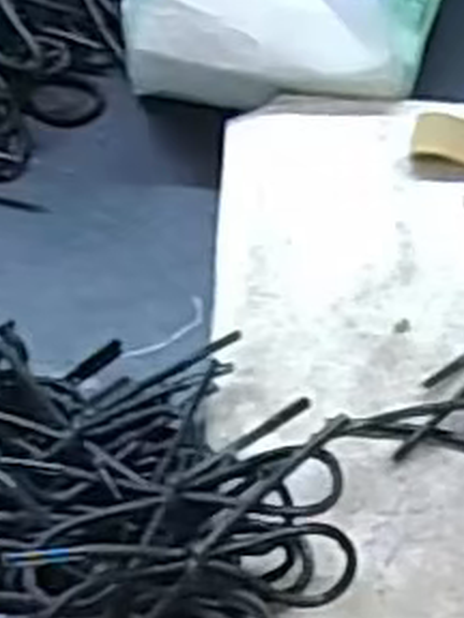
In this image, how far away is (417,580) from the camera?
293mm

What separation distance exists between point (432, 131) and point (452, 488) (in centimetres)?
11.0

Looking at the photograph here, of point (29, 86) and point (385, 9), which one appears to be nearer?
point (385, 9)

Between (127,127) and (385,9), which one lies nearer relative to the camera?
(385,9)

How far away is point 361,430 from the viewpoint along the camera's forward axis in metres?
0.313

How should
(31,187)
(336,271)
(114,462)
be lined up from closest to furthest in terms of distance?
1. (114,462)
2. (336,271)
3. (31,187)

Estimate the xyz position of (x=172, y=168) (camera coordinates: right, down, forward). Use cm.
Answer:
(-1.9, -4.6, 40.2)

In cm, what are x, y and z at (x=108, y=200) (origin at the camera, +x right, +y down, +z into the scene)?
(-4.0, -3.5, 39.7)

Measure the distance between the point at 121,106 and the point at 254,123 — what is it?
0.061 meters

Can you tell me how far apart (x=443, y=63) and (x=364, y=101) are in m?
0.051

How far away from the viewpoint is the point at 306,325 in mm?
332

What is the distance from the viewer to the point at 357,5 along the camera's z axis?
35.1 cm

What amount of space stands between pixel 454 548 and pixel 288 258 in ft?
0.317

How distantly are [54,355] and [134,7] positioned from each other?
0.109 meters

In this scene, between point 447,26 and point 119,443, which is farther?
point 447,26

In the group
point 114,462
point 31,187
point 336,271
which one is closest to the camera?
point 114,462

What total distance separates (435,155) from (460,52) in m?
0.078

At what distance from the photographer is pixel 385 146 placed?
0.358m

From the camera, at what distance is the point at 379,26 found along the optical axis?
0.355 m

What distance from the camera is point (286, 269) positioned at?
0.343 metres

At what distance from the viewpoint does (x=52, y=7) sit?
41.9 cm

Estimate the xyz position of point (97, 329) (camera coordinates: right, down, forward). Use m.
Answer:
(-0.040, 0.006, 0.366)

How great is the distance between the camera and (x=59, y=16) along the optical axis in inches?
16.58
